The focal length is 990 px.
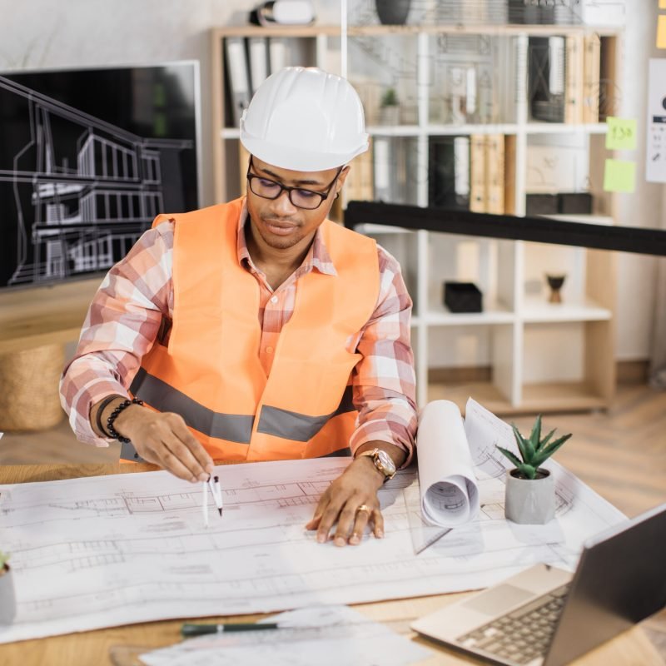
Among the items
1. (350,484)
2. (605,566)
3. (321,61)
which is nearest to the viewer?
(605,566)

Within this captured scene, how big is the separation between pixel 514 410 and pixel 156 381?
2620mm

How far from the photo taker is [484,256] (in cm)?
437

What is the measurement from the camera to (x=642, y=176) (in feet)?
9.12

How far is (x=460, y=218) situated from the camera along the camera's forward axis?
3139mm

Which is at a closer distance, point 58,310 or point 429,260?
point 58,310

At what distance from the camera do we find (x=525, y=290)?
14.4ft

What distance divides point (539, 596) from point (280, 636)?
0.97ft

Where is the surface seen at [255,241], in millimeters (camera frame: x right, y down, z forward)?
(-138, -164, 1758)

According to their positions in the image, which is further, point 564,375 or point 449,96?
point 564,375

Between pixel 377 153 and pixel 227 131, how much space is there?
0.69 meters

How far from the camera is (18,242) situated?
138 inches

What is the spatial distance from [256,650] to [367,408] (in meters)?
0.68

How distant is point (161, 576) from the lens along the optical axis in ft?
3.93

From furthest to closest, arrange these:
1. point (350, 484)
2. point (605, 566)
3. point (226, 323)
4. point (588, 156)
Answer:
point (588, 156) > point (226, 323) > point (350, 484) > point (605, 566)

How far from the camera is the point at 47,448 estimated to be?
3.70 meters

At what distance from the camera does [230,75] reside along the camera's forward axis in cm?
400

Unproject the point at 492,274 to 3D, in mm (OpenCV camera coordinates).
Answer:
(704, -259, 4367)

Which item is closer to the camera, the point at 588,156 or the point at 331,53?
the point at 588,156

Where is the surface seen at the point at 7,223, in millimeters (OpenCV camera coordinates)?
(-1138, -382, 3451)

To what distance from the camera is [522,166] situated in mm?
3391

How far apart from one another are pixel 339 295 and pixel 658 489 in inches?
78.9

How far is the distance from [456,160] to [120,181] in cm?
126
